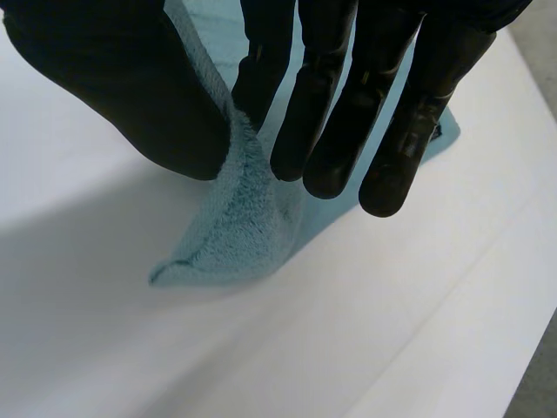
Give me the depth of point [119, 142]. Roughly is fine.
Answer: roughly 25 cm
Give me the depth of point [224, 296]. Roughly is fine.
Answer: roughly 28 cm
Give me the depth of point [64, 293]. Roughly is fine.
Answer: roughly 23 cm
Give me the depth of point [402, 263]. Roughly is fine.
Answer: roughly 39 cm
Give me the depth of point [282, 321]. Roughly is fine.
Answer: roughly 30 cm
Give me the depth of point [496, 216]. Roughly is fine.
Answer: roughly 51 cm
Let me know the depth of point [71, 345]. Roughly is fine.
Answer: roughly 22 cm
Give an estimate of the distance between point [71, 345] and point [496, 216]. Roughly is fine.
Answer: roughly 55 cm
